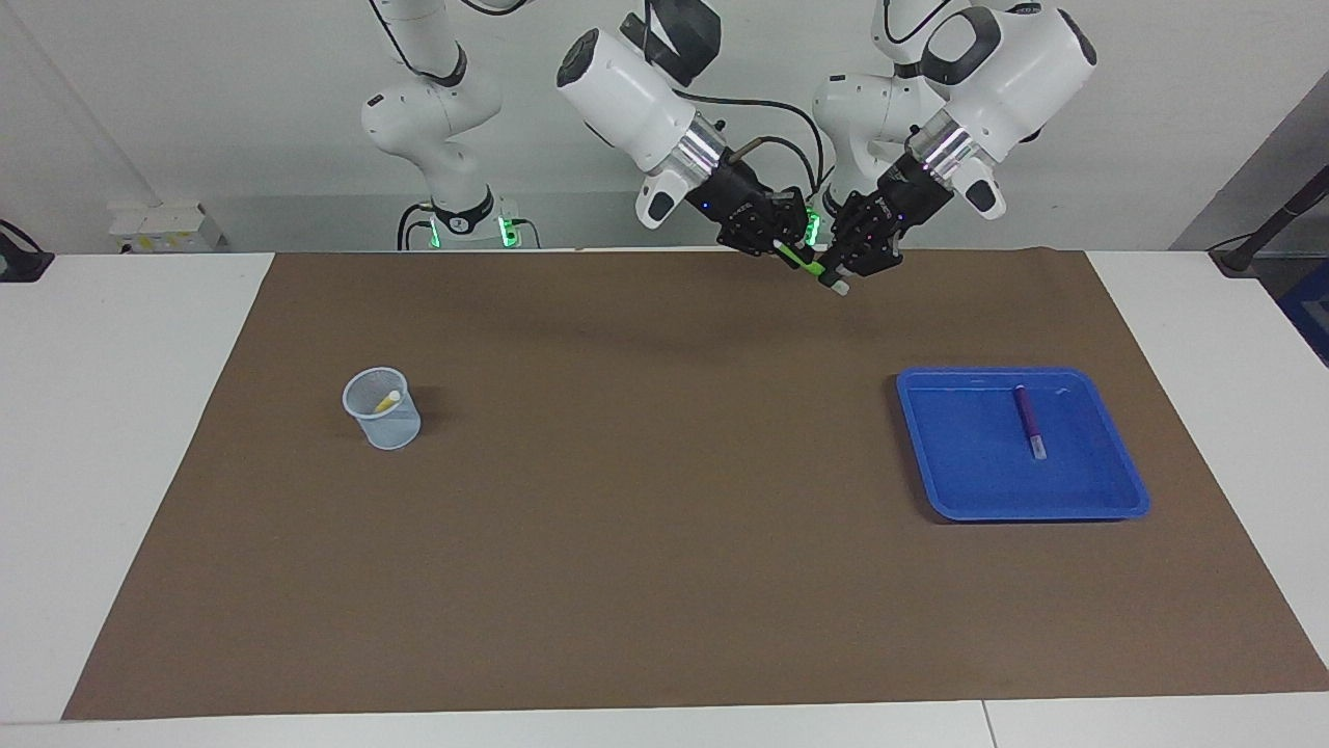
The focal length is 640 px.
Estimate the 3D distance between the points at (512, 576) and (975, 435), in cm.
73.8
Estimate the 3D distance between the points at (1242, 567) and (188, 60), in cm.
230.8
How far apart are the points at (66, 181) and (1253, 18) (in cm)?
312.4
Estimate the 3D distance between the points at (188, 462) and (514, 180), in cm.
117.1
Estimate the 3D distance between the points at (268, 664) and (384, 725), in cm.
17.9
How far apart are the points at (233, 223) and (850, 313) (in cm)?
185.0
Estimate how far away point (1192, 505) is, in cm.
95.3
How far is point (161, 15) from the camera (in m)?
1.440
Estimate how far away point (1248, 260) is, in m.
1.238
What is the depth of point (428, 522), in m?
0.918
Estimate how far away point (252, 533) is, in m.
0.902
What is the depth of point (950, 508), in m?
0.920
